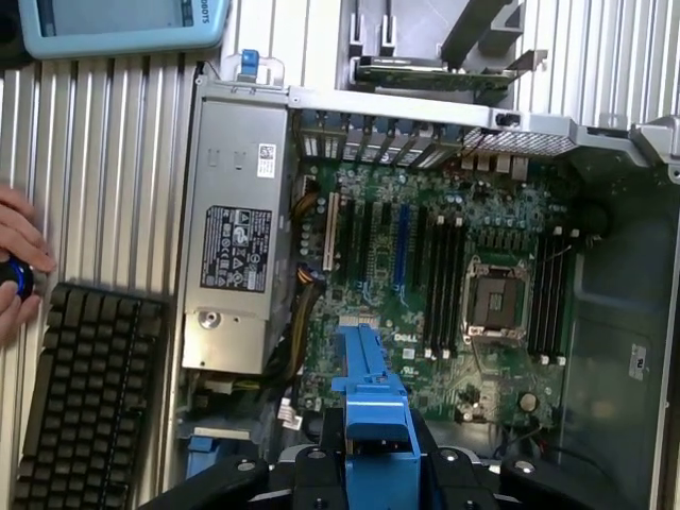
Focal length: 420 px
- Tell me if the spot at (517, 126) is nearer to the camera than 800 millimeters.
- Yes.
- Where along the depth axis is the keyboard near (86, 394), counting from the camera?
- About 460 millimeters.
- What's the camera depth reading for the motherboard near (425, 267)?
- About 480 millimeters.
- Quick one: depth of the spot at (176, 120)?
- About 486 millimeters.
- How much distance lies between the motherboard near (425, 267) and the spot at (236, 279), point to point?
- About 236 millimeters.
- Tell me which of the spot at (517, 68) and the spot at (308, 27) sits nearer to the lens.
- The spot at (517, 68).
